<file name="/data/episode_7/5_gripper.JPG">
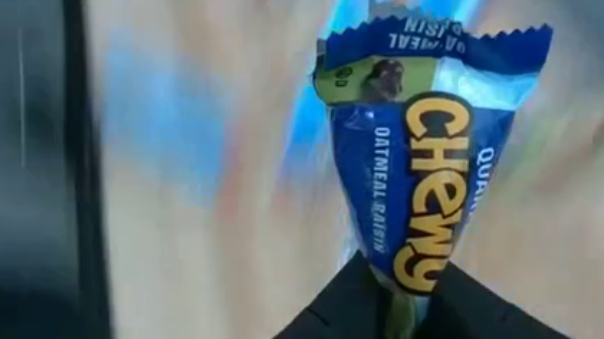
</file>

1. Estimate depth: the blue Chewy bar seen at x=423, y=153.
Around 7.1 centimetres.
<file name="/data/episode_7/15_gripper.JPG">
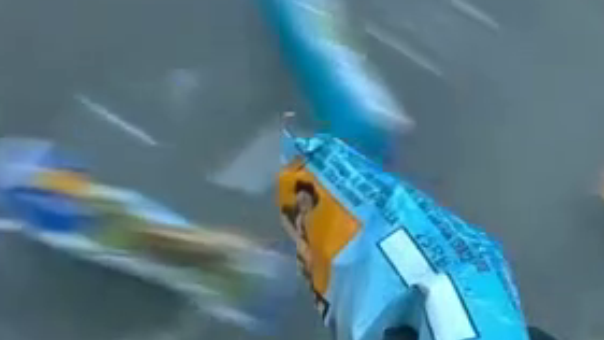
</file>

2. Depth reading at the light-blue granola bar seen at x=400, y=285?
Depth: 11.5 centimetres.
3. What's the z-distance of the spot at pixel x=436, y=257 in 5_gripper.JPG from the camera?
7.4 centimetres.
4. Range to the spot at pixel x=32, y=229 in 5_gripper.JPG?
Somewhere near 32.9 centimetres.
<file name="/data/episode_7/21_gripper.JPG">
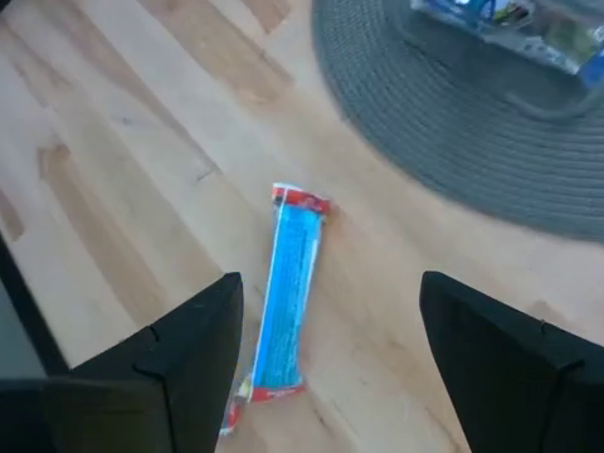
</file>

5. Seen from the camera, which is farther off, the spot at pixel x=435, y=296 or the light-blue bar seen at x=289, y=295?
The light-blue bar seen at x=289, y=295 sits farther back.
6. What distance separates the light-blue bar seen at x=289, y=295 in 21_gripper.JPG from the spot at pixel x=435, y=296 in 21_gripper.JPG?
Straight line: 15.6 centimetres.
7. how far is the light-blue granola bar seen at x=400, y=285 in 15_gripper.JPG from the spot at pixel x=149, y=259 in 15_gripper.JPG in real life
19.5 centimetres
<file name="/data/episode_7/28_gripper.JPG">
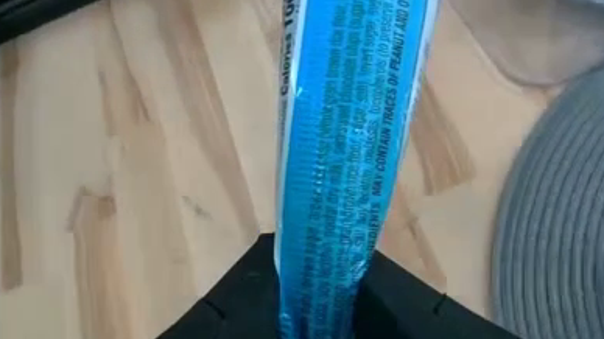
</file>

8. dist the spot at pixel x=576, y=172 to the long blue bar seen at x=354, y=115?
About 24.3 centimetres apart.
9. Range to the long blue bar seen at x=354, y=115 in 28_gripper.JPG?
I'd say 8.1 centimetres.
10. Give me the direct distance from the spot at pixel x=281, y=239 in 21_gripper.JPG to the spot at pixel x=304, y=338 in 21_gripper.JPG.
Around 6.5 centimetres.
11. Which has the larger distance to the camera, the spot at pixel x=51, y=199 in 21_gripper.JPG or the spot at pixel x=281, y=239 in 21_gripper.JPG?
The spot at pixel x=51, y=199 in 21_gripper.JPG is the farther one.
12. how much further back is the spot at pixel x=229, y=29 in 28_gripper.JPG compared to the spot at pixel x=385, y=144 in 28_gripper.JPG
30.3 centimetres behind.
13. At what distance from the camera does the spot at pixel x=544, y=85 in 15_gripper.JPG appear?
Close to 32.1 centimetres.
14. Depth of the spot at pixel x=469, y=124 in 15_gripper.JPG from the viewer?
The camera is 31.8 centimetres from the spot at pixel x=469, y=124 in 15_gripper.JPG.
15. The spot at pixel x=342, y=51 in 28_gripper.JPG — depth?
7.8 centimetres from the camera.
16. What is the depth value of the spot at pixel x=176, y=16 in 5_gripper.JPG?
Maybe 33.9 centimetres.
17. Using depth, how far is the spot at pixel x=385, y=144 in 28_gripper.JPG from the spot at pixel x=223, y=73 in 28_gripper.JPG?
Straight line: 30.0 centimetres.
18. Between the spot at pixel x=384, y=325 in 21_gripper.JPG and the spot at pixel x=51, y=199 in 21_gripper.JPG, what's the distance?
approx 29.8 centimetres
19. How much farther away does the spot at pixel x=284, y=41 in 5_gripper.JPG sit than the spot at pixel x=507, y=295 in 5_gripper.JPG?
8.6 centimetres, approximately.
